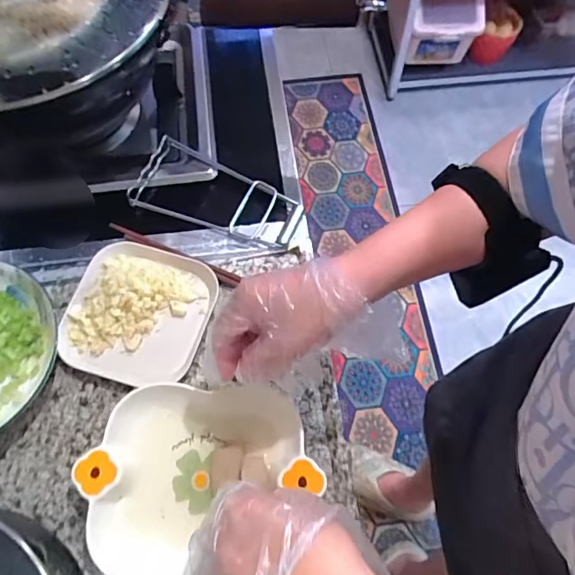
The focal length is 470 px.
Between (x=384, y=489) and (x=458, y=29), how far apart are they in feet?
4.413

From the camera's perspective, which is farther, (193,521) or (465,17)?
(465,17)

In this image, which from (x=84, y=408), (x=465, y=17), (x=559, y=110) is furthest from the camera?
(x=465, y=17)

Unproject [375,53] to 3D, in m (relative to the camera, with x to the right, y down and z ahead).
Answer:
(0.329, -0.876, 1.752)

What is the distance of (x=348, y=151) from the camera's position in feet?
5.206

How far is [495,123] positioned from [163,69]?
4.621 ft

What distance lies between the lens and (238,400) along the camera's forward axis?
0.421m

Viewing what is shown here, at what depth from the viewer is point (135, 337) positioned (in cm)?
46.2

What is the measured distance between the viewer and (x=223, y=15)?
0.455m

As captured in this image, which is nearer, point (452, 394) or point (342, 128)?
point (452, 394)

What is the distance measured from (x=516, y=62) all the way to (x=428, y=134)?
1.302 ft

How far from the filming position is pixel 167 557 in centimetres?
36.8

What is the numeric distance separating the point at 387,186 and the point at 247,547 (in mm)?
1386

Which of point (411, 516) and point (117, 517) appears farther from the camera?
point (411, 516)

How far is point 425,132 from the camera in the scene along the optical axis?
1.664 meters

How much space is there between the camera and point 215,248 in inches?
19.79

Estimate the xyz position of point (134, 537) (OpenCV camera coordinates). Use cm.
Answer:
(-12.4, 20.2, 37.8)

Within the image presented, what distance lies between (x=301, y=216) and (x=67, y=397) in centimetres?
29.4

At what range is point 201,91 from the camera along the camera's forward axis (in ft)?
1.908

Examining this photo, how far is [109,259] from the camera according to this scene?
0.486 m

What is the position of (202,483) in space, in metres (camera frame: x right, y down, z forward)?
(-0.073, 0.169, 0.402)

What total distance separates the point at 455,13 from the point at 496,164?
4.765ft

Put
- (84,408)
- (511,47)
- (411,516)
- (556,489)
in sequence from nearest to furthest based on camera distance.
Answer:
1. (556,489)
2. (84,408)
3. (411,516)
4. (511,47)
